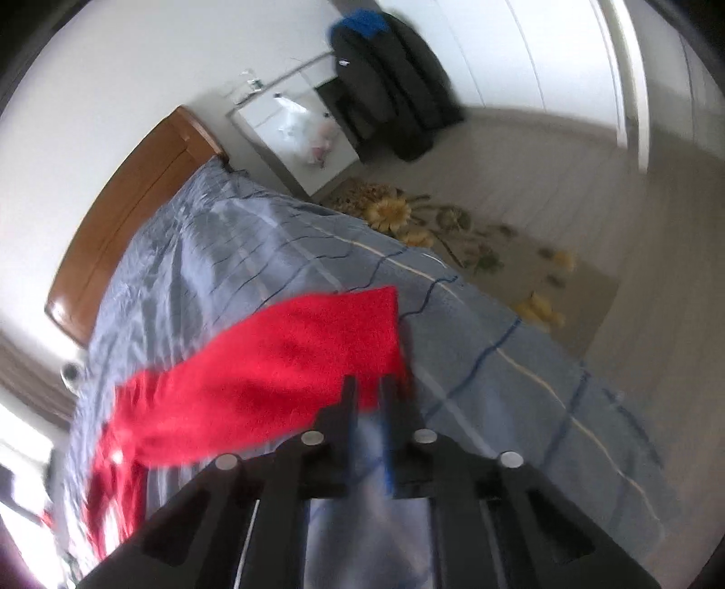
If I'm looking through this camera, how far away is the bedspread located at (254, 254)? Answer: Around 12 inches.
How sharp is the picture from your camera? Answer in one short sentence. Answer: The picture is rather soft and blurry.
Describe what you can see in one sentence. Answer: A tilted view of a bedroom shows a red cloth lying on a bed with a grey-blue patterned cover, with a sunflower-patterned rug on the floor beside it, and dark clothing and white furniture in the background.
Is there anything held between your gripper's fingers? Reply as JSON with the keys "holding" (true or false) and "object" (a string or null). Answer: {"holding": false, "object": null}
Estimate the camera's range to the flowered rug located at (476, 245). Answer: I'd estimate 33 inches.
